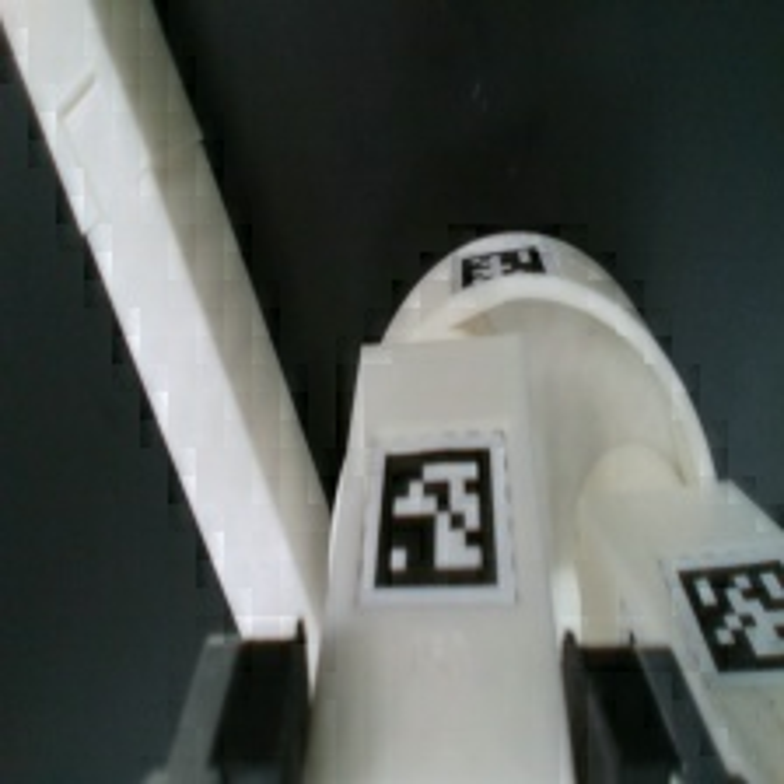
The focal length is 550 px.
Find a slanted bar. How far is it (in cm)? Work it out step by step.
Location: (159, 316)
Edge pixels: (132, 347), (253, 300)
Size in pixels = √((253 − 132)² + (347 − 300)²) = 130 px
True size ≈ 3.4 cm
Distance from the camera = focal length × true size / size in pixels = 550 × 3.4 / 130 = 14.4 cm
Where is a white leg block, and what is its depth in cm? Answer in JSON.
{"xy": [439, 526], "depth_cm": 8.7}
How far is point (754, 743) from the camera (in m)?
0.085
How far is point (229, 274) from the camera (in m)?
0.159
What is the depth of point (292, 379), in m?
0.175
